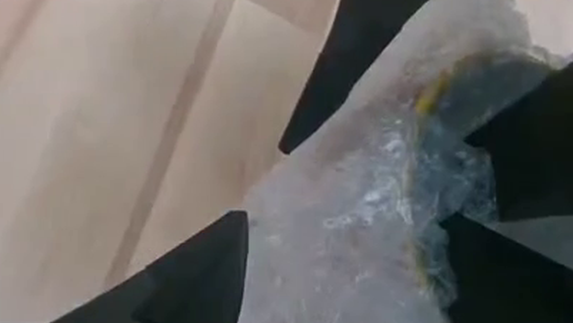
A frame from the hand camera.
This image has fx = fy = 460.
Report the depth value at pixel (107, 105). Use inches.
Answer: It's about 6.6 inches away.
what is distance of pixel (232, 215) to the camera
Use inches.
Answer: I'd estimate 3.9 inches.
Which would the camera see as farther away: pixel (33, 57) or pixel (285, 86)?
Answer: Pixel (285, 86) is the more distant one.
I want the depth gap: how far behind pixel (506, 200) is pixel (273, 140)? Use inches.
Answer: I'd say 3.5 inches.
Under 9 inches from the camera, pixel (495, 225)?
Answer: Yes
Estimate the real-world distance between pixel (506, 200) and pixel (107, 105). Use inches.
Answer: ~5.3 inches
